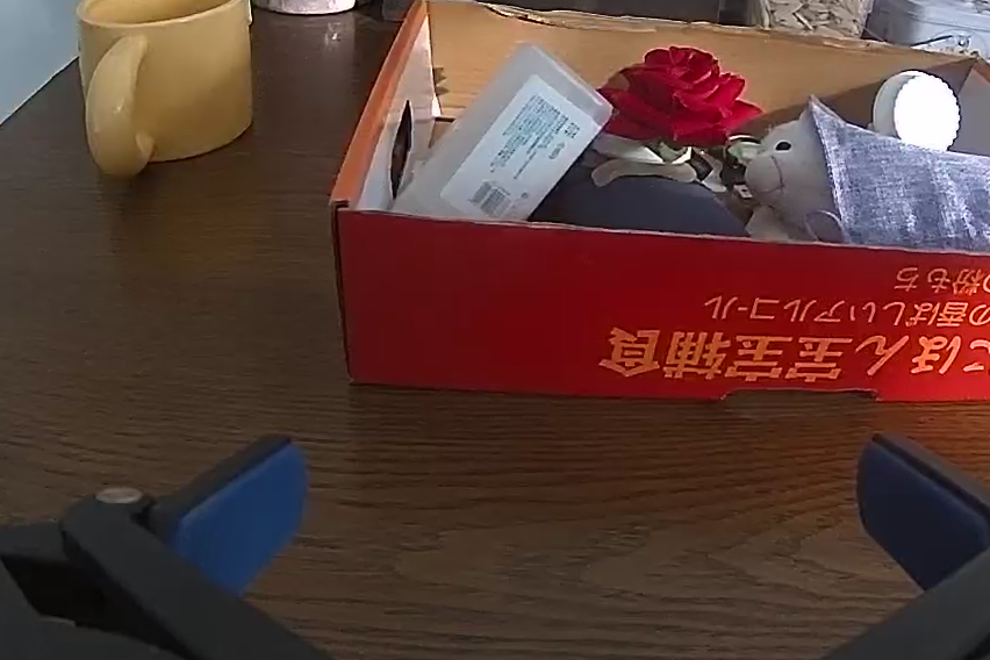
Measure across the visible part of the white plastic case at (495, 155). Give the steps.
Actual span ≈ 4.3 cm
Opposite edges: (454, 122), (546, 196)
Span in the image = √((546 − 454)² + (196 − 122)²) = 118 px
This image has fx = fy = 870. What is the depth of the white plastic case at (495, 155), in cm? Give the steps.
Depth = focal length × actual span ÷ span in the image = 870 × 4.3 ÷ 118 = 31.7 cm
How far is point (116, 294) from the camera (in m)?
0.320
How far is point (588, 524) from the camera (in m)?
0.250
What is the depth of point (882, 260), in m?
0.268
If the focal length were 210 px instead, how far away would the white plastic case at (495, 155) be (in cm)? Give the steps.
Depth = focal length × actual span ÷ span in the image = 210 × 4.3 ÷ 118 = 7.7 cm
